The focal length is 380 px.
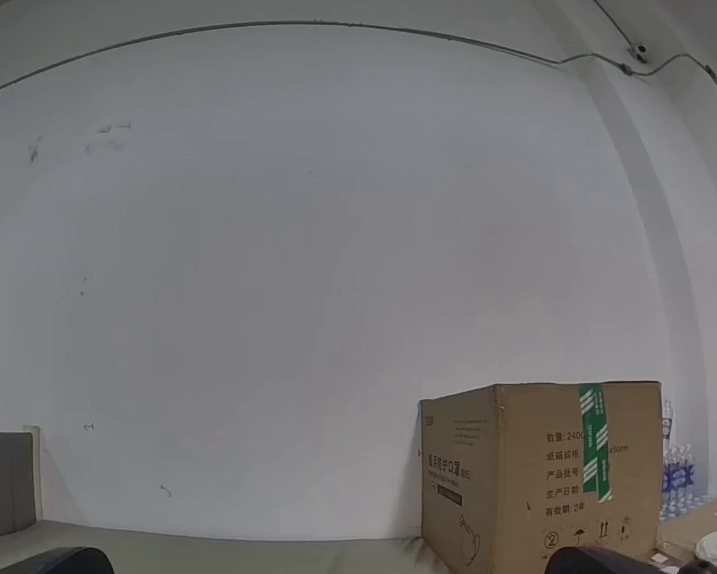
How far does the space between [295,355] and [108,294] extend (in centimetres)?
81.6

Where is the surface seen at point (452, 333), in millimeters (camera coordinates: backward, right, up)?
(-1423, 362, -168)

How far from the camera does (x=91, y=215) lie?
143.0cm

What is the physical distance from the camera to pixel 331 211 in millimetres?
1542

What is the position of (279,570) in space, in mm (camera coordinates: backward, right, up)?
(-792, -203, -747)

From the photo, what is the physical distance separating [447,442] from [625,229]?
1.644 m

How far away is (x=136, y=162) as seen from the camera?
1.549 metres

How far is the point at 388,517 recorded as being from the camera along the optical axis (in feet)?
3.800

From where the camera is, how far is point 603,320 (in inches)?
61.07

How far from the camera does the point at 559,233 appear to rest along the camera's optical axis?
1.670 m

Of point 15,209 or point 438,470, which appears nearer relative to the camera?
point 438,470

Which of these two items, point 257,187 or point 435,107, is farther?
point 435,107

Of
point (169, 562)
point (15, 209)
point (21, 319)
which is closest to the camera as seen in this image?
point (169, 562)

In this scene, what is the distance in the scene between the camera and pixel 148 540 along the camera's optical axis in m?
0.924

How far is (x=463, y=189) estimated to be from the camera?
1.668m

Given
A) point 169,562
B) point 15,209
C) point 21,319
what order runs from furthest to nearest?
point 15,209 > point 21,319 > point 169,562

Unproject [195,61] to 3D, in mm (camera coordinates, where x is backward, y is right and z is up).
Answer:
(-1834, -868, 1341)

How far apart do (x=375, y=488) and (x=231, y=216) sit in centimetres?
118.9

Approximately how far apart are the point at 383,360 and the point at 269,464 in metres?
0.552

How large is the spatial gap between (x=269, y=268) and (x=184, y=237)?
38.9 centimetres

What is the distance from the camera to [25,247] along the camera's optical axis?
4.405 ft

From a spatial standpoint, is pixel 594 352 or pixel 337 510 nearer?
pixel 337 510

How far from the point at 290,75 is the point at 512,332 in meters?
1.656
